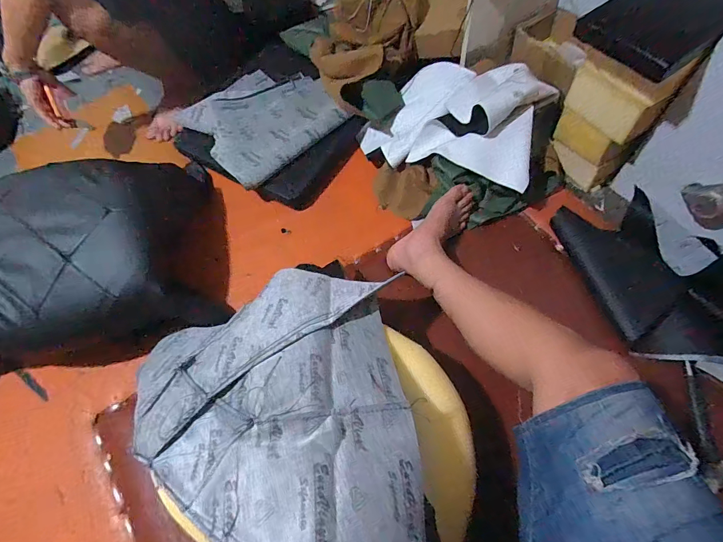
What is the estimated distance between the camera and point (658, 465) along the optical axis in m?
0.40

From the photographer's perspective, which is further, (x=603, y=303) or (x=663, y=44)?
(x=603, y=303)

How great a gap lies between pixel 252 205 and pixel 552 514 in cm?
80.9

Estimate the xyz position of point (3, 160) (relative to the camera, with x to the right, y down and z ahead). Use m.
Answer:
(-1.041, -0.320, 1.085)

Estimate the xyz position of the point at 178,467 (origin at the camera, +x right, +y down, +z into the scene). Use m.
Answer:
(-0.214, 0.229, 0.435)

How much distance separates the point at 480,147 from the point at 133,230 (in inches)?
27.88

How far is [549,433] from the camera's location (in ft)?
1.56

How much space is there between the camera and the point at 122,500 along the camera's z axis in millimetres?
678

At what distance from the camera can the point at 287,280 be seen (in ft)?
2.16

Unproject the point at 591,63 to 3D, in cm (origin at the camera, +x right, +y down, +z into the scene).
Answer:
(40.9, -37.1, 66.6)

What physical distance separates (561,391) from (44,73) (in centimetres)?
119.1

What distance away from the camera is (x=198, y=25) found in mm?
1000

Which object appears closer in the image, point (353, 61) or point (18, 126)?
point (353, 61)

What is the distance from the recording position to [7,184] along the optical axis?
27.59 inches

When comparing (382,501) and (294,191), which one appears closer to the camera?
(382,501)

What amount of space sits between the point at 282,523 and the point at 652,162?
0.88 m

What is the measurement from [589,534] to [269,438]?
1.181 feet

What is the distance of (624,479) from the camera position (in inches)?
15.89

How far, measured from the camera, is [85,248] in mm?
667

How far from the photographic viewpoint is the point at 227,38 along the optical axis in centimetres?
102.7

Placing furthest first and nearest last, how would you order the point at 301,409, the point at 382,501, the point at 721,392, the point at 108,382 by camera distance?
the point at 108,382 → the point at 721,392 → the point at 301,409 → the point at 382,501

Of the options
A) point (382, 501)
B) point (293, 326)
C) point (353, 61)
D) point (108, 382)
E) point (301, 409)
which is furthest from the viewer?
point (353, 61)

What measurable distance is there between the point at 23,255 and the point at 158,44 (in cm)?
69.7
